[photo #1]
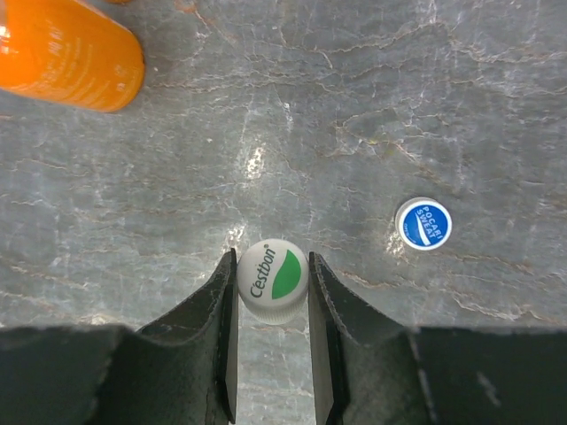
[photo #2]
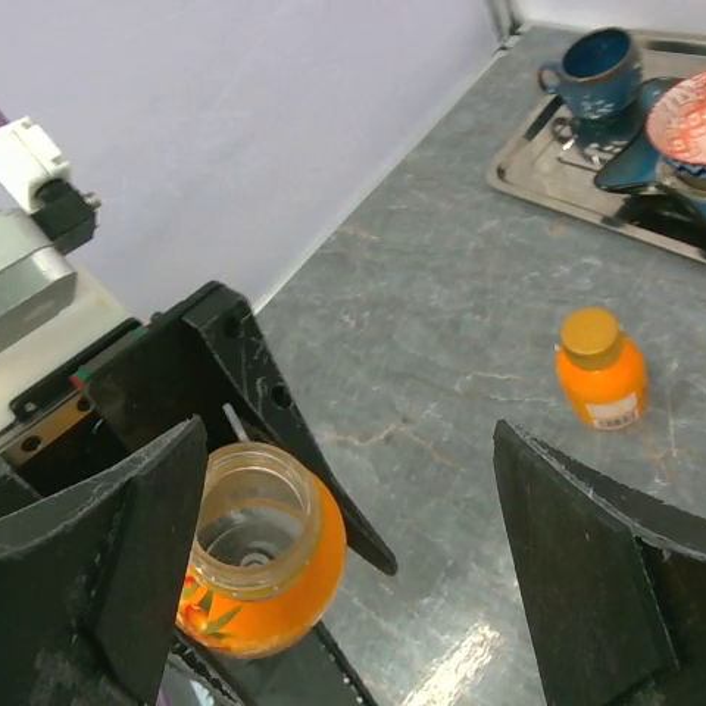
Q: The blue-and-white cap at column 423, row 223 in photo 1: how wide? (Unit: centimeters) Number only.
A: 3.1
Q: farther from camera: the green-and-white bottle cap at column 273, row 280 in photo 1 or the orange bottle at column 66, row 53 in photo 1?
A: orange bottle
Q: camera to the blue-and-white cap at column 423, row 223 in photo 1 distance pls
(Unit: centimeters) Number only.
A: 19.8
